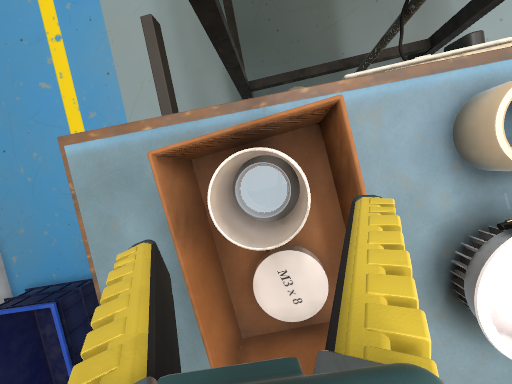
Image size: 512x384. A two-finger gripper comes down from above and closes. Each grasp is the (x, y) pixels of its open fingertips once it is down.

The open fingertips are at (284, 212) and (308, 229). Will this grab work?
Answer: Yes

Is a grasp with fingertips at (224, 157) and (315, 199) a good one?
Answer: Yes

